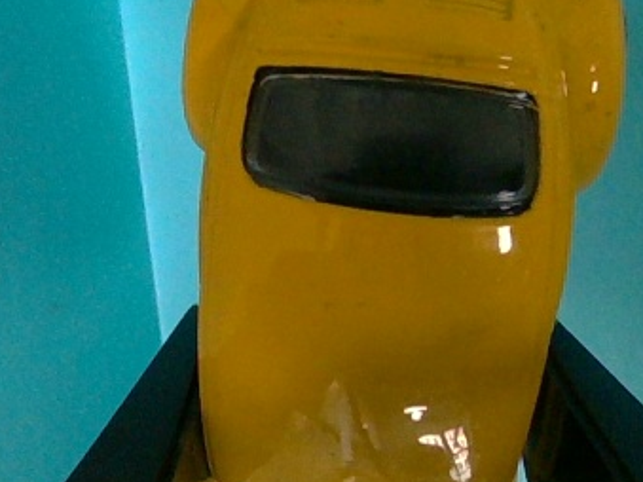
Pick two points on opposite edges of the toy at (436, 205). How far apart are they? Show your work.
Real size ≈ 3.6 cm
Endpoints: (201, 180), (573, 221)
Size in the image = √((573 − 201)² + (221 − 180)²) = 374 px
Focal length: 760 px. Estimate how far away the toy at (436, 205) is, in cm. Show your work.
Distance from the camera = focal length × real size / size in the image = 760 × 3.6 / 374 = 7.3 cm
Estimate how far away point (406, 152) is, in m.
0.07
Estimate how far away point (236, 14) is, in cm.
7.7
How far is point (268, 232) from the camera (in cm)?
7.1
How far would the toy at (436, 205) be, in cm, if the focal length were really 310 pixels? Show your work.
Distance from the camera = focal length × real size / size in the image = 310 × 3.6 / 374 = 3.0 cm
